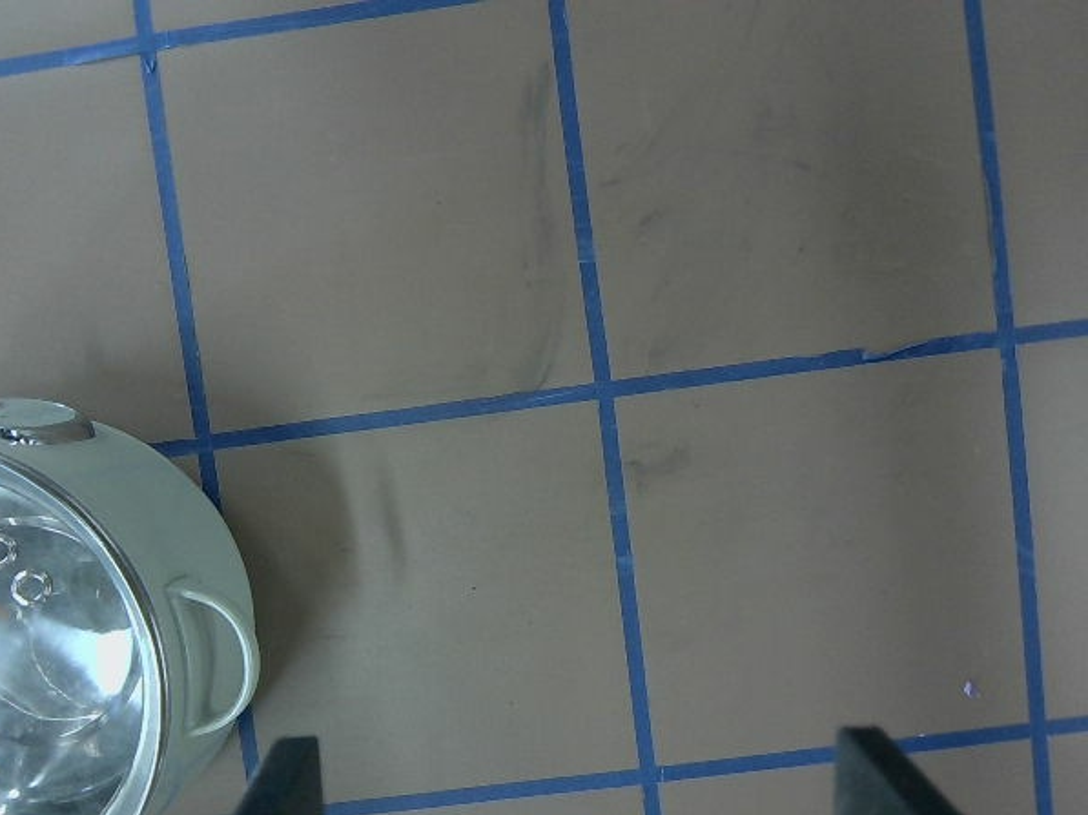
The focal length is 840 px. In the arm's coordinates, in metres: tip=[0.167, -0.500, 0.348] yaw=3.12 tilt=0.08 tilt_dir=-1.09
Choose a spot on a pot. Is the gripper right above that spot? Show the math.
Pot: at (90, 648)
Going straight down, the gripper lands at: (554, 522)
Offset right in the image ≈ -0.237 m
Offset up in the image ≈ -0.051 m
Image right, in the arm's axes = (cos(yaw), sin(yaw)) = (cos(3.12), sin(3.12)) = (-1.000, 0.022)
Image up, in the arm's axes = (-sin(yaw), cos(yaw)) = (-0.022, -1.000)
Move = offset right · image right + offset up · image up = -0.237 · (-1.000, 0.022) + (-0.051) · (-0.022, -1.000) = (0.238, 0.046) m
Goal = tip + move = (0.167, -0.500) + (0.238, 0.046) = (0.405, -0.454) m
Distance to move = √(0.238² + 0.046²) = 0.242 m
Lined up (within 0.02 m)? 0.242 ≥ 0.02, so no
